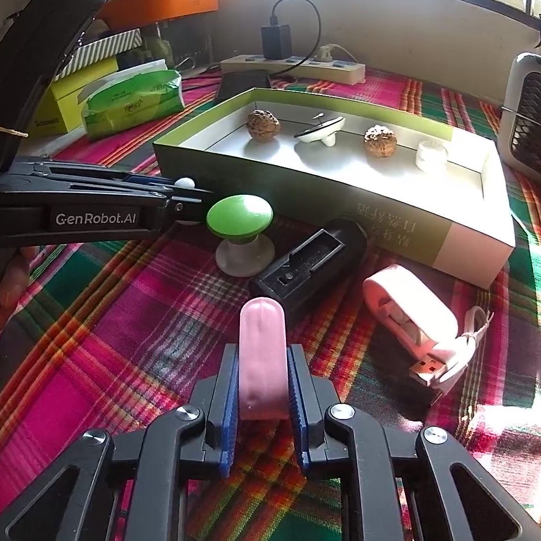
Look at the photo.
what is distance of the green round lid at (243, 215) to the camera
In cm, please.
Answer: ~14.8 centimeters
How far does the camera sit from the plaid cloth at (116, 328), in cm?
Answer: ~14.7 centimeters
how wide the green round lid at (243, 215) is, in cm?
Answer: ~3.3 centimeters
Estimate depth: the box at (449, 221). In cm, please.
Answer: ~12.7 centimeters
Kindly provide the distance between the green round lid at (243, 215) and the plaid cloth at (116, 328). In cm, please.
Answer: ~8.8 centimeters
